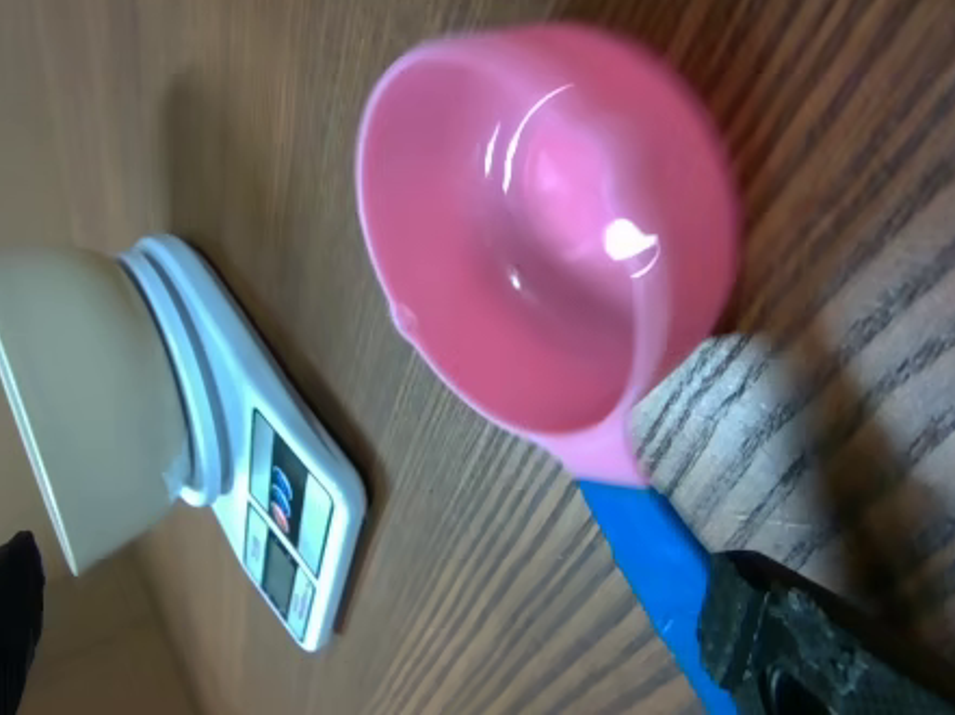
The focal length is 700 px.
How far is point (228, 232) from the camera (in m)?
0.321
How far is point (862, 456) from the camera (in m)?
0.113
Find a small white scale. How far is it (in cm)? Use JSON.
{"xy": [276, 479], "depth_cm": 30.3}
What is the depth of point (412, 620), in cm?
27.9
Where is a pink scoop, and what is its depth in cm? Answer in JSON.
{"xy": [546, 196], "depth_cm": 13.2}
